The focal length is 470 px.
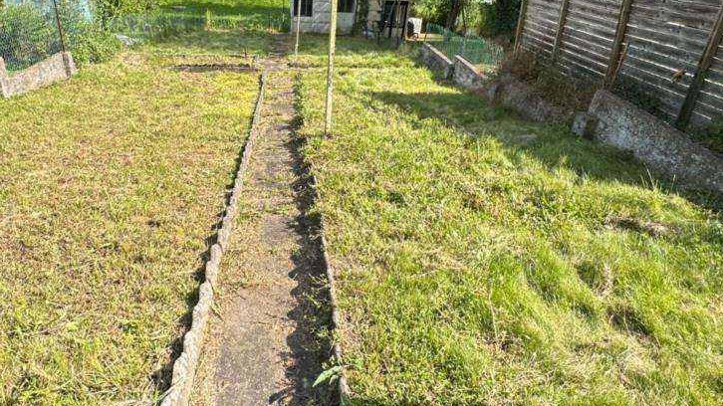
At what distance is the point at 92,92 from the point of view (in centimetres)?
919

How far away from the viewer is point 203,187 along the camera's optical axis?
545cm

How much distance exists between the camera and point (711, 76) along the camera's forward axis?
605cm

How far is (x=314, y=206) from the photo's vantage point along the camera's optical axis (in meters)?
5.05

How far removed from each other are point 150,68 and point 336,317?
1075cm

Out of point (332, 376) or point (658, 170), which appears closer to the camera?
point (332, 376)

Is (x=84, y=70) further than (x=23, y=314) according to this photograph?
Yes

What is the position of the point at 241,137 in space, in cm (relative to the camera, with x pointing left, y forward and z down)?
(192, 718, -103)

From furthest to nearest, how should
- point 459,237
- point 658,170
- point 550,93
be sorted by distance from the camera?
point 550,93
point 658,170
point 459,237

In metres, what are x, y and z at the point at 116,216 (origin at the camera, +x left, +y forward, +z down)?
(2.58, 4.61, 0.14)

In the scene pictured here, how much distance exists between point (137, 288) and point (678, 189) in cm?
555

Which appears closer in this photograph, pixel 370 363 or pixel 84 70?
pixel 370 363

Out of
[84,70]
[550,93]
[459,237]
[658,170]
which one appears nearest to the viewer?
[459,237]

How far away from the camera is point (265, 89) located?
34.3 ft

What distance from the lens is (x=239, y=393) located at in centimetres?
295

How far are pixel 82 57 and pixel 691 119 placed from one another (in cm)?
1234

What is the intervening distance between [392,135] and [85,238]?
14.7 feet

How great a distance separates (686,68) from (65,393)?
7346 mm

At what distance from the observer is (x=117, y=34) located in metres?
13.7

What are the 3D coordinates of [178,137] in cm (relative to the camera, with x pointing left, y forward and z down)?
(287, 697, -102)

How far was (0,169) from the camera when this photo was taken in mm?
5375

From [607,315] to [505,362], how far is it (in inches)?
40.9

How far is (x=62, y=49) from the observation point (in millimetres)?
10294
